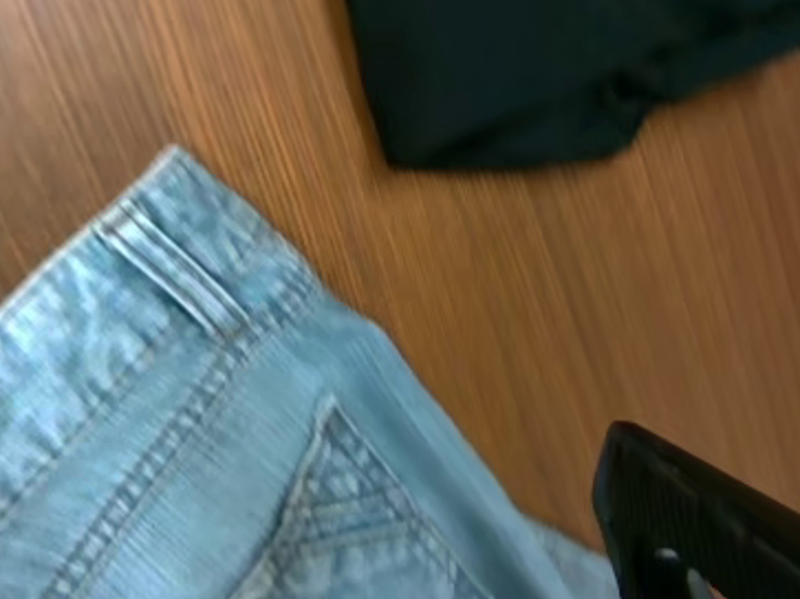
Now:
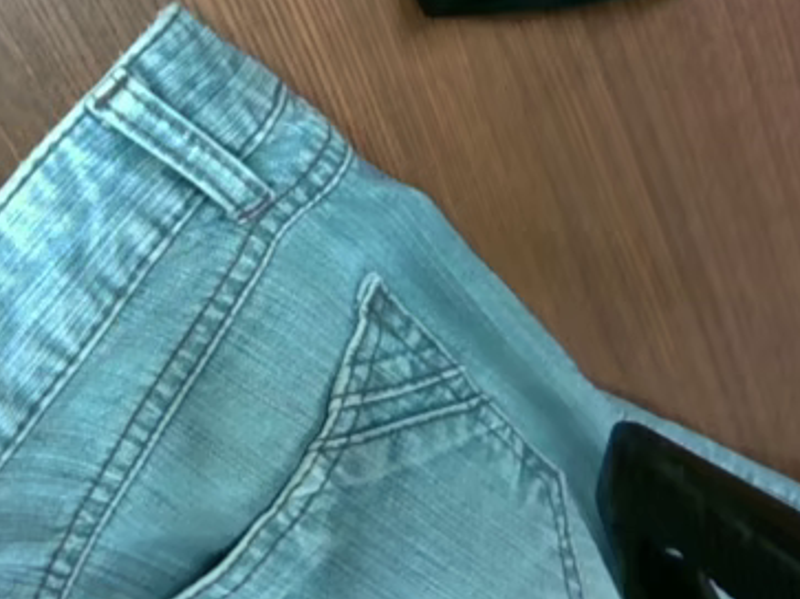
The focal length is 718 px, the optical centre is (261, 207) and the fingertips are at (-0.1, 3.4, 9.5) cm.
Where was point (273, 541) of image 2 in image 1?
out of view
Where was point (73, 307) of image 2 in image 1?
[63, 406]
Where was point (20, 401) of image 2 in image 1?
[5, 490]
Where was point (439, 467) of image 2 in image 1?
[379, 584]
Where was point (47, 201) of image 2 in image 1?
[50, 309]
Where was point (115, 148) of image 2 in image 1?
[116, 268]
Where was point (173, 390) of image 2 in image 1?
[141, 490]
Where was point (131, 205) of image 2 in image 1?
[122, 318]
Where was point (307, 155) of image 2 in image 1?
[280, 286]
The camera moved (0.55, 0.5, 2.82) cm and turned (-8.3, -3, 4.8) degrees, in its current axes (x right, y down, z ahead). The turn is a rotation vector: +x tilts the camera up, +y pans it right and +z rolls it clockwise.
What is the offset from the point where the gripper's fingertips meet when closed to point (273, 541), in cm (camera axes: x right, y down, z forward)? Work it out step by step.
Same point in image 1: out of view, so can't triangulate
Depth ≈ 21.2 cm
Right of the camera = (x − centre x) × depth / focal length = (273 − 261) × 21.2 / 718 = 0.4 cm
Down from the camera = (y − centre y) × depth / focal length = (541 − 207) × 21.2 / 718 = 9.9 cm
From the fingertips = (right, down, depth) − fingertips = (0.4, 9.9, 21.2) − (-0.1, 3.4, 9.5) = (0.5, 6.5, 11.7) cm
Between the fingers? no
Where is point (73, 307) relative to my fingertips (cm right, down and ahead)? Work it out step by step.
Same point in image 1: (63, 406)
Lens distortion: small
Without the rotation = (63, 406) rotated by (8.3, 3, -4.8) degrees = (120, 309)
Disparity in x = 120 − 73 = 47 px
Pixels from centre = 120 − 261 = -141 px
Depth = (focal length × move right − pixels from centre × move ahead) / disparity = (718 × 0.55 − (-141) × 2.82) / 47 = (394.9 − (-397.62)) / 47 = 792.52 / 47 = 16.9 cm
Right of the camera = (x − centre x) × depth / focal length = (73 − 261) × 16.9 / 718 = -4.4 cm
Down from the camera = (y − centre y) × depth / focal length = (307 − 207) × 16.9 / 718 = 2.4 cm
From the fingertips = (right, down, depth) − fingertips = (-4.4, 2.4, 16.9) − (-0.1, 3.4, 9.5) = (-4.3, -1.0, 7.4) cm
Between the fingers? no
